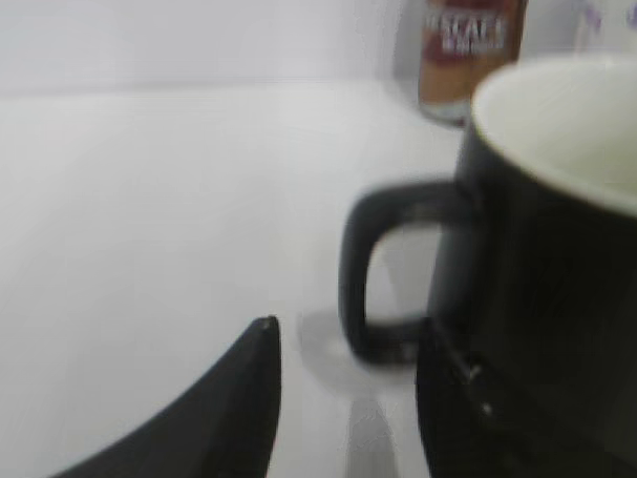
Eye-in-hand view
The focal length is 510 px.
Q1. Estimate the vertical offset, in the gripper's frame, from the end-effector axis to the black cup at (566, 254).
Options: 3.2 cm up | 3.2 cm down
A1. 3.2 cm up

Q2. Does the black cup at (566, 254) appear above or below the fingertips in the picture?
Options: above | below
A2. above

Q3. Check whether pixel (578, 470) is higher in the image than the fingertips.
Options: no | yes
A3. no

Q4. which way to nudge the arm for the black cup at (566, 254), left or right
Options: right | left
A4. right

